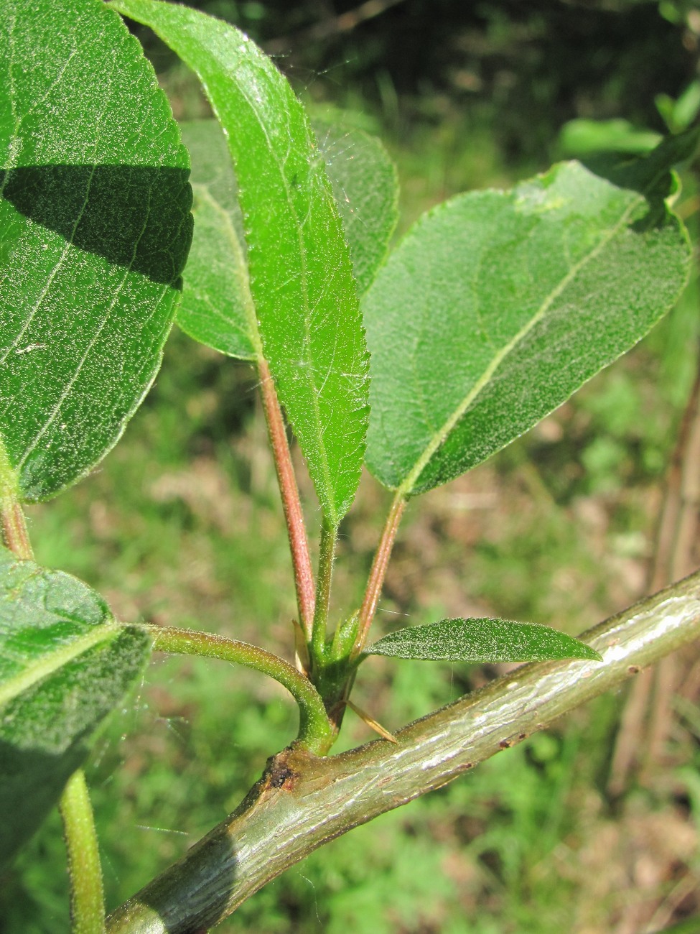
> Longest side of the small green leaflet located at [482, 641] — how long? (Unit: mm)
24mm
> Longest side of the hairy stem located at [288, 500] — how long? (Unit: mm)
33mm
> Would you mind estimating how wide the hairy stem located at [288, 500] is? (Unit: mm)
2mm
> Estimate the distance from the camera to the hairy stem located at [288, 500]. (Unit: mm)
142mm
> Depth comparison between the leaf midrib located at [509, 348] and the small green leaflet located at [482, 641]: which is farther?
the leaf midrib
